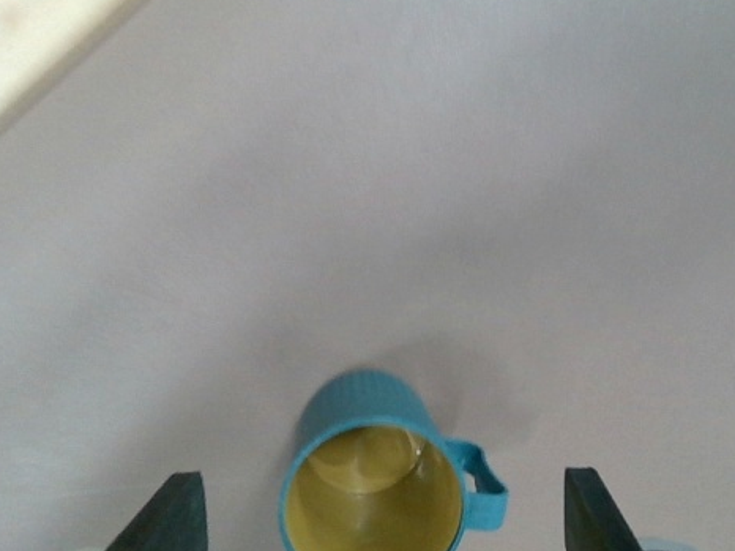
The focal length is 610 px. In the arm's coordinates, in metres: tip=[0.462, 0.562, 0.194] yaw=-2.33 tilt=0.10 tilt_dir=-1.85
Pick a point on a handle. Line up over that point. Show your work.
Handle: pixel (486, 502)
Where the gripper would land: (373, 337)
Gap right in the image ~ 0.049 m
Gap up in the image ~ -0.063 m
Image right, in the arm's axes = (cos(yaw), sin(yaw)) = (cos(-2.33), sin(-2.33)) = (-0.688, -0.725)
Image up, in the arm's axes = (-sin(yaw), cos(yaw)) = (0.725, -0.688)
Move = gap right * image right + gap up * image up = 0.049 * (-0.688, -0.725) + (-0.063) * (0.725, -0.688) = (-0.079, 0.008) m
New position = tip + move = (0.462, 0.562) + (-0.079, 0.008) = (0.383, 0.570) m
Length of the move = sqrt((-0.079)**2 + 0.008**2) = 0.079 m
Lined up before the move (within 0.02 m)? 0.079 >= 0.02, so no
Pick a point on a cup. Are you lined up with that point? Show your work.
Cup: pixel (377, 507)
Where the gripper would land: (373, 337)
Gap right in the image ~ 0.000 m
Gap up in the image ~ -0.094 m
Image right, in the arm's axes = (cos(yaw), sin(yaw)) = (cos(-2.33), sin(-2.33)) = (-0.688, -0.725)
Image up, in the arm's axes = (-sin(yaw), cos(yaw)) = (0.725, -0.688)
Move = gap right * image right + gap up * image up = 0.000 * (-0.688, -0.725) + (-0.094) * (0.725, -0.688) = (-0.068, 0.065) m
New position = tip + move = (0.462, 0.562) + (-0.068, 0.065) = (0.394, 0.627) m
Length of the move = sqrt((-0.068)**2 + 0.065**2) = 0.094 m
Lined up (within 0.02 m)? 0.094 >= 0.02, so no
